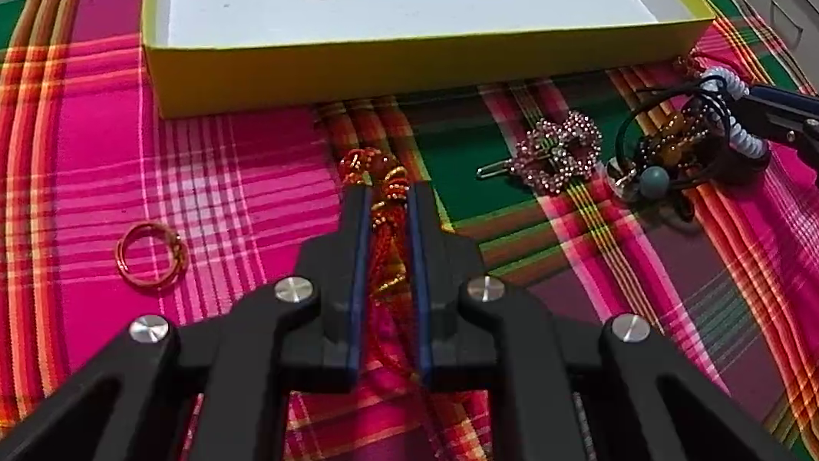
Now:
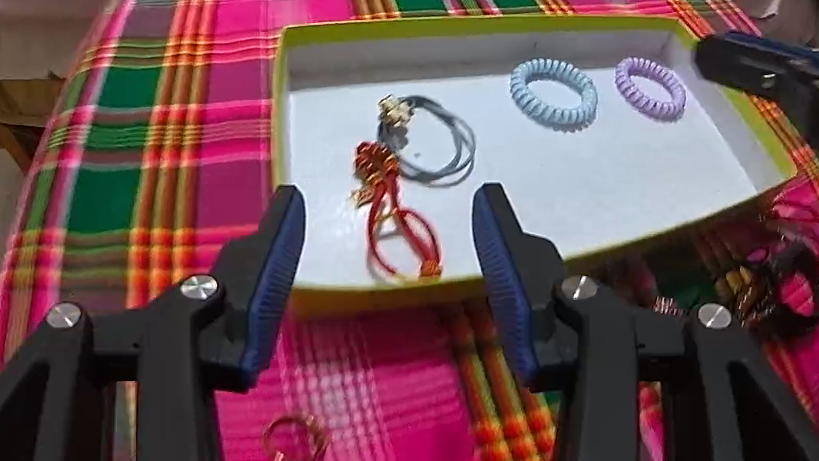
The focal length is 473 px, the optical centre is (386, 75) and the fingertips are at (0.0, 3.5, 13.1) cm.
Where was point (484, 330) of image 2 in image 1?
[368, 131]
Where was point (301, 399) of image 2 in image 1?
[161, 206]
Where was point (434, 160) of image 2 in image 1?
out of view
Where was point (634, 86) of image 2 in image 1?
out of view
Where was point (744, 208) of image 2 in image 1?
[660, 48]
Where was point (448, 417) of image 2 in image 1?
[326, 227]
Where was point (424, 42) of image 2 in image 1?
out of view
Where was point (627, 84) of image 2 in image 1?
out of view
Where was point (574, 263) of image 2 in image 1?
[464, 45]
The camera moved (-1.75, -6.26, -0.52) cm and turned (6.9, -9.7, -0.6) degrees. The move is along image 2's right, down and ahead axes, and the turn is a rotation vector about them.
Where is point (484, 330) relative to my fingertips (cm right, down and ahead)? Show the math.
Match in image 1: (368, 131)
Lens distortion: too large to triangulate
Depth ≈ 16.9 cm
Right of the camera ≈ 4.0 cm
Down from the camera ≈ 10.4 cm
Offset = (right, down, depth) − fingertips = (4.0, 10.4, 16.9) − (0.0, 3.5, 13.1) = (4.0, 6.9, 3.8) cm
Between the fingers? no
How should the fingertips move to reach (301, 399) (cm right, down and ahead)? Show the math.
Match in image 1: (161, 206)
Lens distortion: too large to triangulate
Depth ≈ 14.2 cm
Right of the camera ≈ -3.1 cm
Down from the camera ≈ 11.9 cm
Offset = (right, down, depth) − fingertips = (-3.1, 11.9, 14.2) − (0.0, 3.5, 13.1) = (-3.1, 8.4, 1.1) cm
Between the fingers? no
